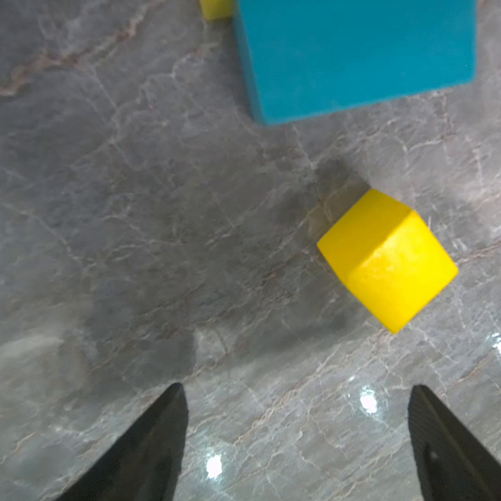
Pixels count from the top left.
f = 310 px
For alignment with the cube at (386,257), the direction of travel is right.
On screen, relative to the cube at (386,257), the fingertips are lower.
